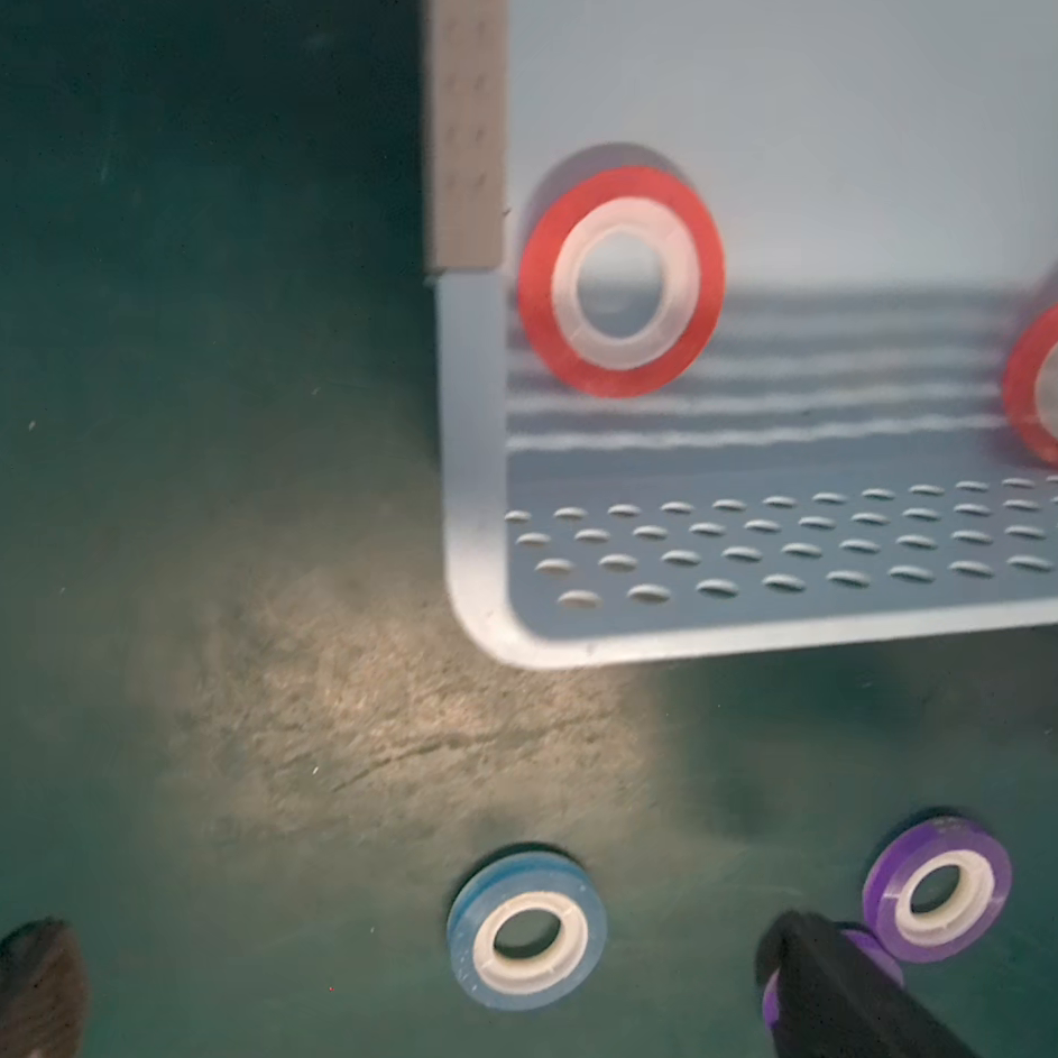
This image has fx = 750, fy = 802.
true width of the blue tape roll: 5.3 cm.
